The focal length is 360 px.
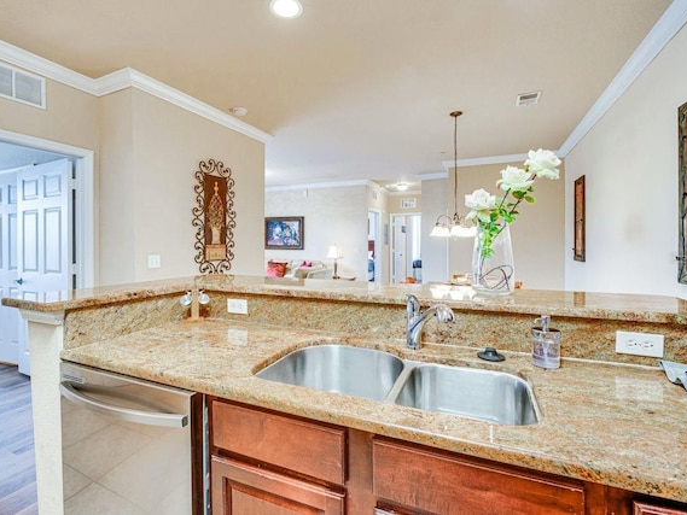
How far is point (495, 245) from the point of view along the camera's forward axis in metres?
1.51

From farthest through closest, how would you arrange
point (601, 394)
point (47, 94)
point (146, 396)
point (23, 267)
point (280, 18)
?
point (23, 267) → point (47, 94) → point (280, 18) → point (146, 396) → point (601, 394)

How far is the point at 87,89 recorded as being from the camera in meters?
2.88

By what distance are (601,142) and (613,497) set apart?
366cm

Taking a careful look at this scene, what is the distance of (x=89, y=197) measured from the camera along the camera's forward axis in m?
2.93

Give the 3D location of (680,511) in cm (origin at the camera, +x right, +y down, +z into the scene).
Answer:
(58, 44, 61)

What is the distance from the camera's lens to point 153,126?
116 inches

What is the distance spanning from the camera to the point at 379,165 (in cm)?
605

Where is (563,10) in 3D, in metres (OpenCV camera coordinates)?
(1.24, -1.40, 2.01)

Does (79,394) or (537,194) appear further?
(537,194)

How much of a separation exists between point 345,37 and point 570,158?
12.6 ft

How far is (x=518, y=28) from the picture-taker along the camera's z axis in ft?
7.15

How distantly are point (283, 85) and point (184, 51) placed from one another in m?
0.78

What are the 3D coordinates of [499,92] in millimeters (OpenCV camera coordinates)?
(1352, -1435, 3084)

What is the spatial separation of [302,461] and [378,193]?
25.4 feet

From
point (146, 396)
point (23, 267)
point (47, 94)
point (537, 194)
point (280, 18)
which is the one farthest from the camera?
point (537, 194)

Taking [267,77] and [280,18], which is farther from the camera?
[267,77]

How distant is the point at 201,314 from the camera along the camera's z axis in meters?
1.80

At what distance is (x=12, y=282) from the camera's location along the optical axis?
3664 millimetres

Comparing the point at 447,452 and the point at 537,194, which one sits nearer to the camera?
the point at 447,452

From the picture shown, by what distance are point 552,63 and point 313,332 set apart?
263cm

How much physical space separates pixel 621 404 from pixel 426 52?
7.81 feet

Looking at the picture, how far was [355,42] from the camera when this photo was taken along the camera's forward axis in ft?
7.66
